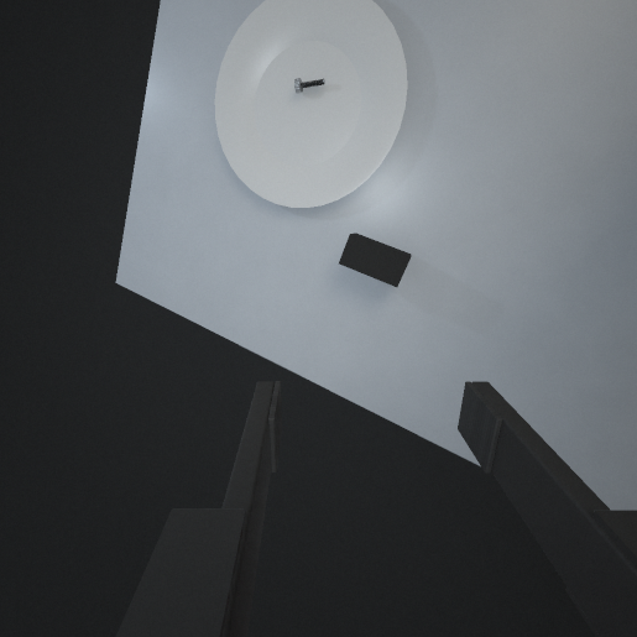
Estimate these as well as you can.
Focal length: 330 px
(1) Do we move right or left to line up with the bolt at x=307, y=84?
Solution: left
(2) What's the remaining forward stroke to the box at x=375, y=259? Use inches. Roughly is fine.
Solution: 9 inches
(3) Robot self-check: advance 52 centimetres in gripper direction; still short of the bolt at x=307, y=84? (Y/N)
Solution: N
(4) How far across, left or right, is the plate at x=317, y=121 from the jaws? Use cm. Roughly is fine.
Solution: left 2 centimetres
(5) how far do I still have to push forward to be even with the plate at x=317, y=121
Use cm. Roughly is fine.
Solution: 32 centimetres
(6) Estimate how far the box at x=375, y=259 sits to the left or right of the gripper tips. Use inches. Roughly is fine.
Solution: right 2 inches
